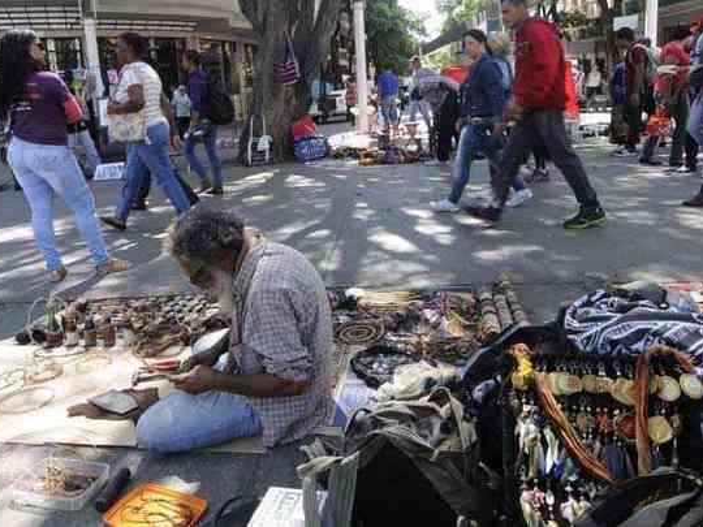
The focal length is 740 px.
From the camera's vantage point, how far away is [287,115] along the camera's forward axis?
13168 mm

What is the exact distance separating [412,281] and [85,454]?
9.11 feet

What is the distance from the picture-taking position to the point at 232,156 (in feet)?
49.0

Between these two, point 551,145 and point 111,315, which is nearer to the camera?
point 111,315

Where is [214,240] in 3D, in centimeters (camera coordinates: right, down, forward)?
(-52, -9, 277)

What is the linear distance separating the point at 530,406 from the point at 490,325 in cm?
176

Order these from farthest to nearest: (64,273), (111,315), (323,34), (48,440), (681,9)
(681,9), (323,34), (64,273), (111,315), (48,440)

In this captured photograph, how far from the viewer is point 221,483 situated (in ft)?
9.71

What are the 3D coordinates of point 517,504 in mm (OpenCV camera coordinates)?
(531, 770, 2350)

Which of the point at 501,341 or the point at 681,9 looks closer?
the point at 501,341

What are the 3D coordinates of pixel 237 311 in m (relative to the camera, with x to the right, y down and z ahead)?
(-0.45, 0.19, 2.92)

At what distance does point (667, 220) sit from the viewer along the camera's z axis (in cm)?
669

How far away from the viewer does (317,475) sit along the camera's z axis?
233cm

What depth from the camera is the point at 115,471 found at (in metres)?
3.06

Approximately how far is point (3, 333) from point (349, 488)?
3.58 meters

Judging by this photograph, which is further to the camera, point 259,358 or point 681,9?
point 681,9

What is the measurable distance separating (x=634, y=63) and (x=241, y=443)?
8.97 metres

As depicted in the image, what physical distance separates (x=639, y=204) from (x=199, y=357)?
556 cm

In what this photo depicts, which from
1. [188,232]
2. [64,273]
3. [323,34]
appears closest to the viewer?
[188,232]

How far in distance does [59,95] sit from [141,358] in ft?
8.04

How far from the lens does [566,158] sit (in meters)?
6.34

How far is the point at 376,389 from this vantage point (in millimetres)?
3614

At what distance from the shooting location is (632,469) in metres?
2.25
